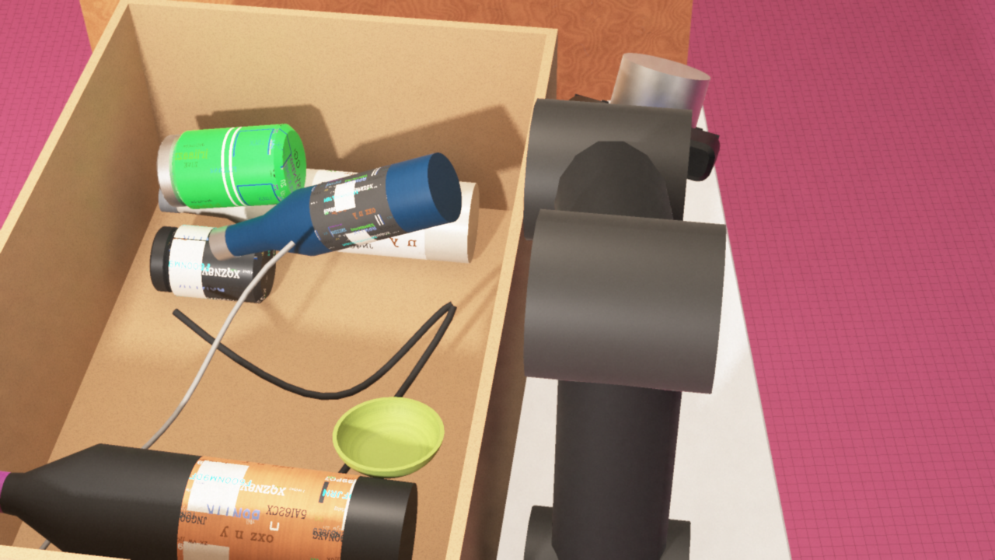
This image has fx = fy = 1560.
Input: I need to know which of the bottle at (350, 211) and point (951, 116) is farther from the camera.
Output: Point (951, 116)
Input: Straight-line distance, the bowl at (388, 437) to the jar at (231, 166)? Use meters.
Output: 0.35 metres
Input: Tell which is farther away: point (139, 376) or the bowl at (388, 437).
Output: Point (139, 376)
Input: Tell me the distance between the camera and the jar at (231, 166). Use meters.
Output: 1.39 metres
